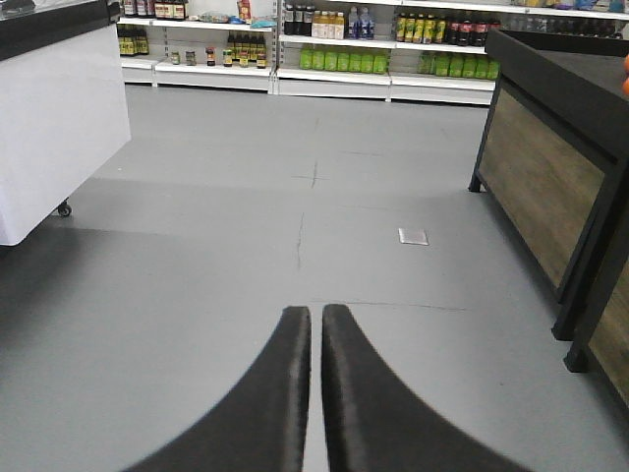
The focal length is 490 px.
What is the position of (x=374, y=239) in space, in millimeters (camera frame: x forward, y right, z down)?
(2005, 260, 79)

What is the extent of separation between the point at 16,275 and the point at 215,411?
6.180ft

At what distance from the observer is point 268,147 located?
2850 mm

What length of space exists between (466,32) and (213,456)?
412.8cm

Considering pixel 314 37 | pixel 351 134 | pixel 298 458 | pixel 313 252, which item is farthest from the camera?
pixel 314 37

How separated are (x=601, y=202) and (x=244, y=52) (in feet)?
10.35

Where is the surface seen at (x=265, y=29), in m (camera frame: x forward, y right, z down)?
(3.735, -0.351, -1.455)

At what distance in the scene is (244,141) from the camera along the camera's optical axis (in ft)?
9.65

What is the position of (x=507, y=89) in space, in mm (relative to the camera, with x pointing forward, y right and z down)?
(2045, 818, -545)

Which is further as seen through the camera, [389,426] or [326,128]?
[326,128]

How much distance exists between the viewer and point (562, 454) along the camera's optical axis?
1170 mm

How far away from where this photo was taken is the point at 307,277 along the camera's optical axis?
68.86 inches

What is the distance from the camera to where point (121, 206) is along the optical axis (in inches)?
83.80

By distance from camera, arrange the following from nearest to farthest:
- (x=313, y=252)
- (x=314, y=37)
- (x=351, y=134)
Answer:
(x=313, y=252), (x=351, y=134), (x=314, y=37)

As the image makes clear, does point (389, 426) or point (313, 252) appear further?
point (313, 252)

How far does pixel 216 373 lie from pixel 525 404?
82.9cm

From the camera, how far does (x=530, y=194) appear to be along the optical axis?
179.6cm

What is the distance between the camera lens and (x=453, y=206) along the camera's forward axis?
7.588 feet

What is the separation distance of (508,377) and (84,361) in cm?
118.2

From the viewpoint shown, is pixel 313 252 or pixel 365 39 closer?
pixel 313 252

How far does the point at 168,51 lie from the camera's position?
4.11 meters

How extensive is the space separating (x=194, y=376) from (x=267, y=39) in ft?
10.81

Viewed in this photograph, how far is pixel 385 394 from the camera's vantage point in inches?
3.12
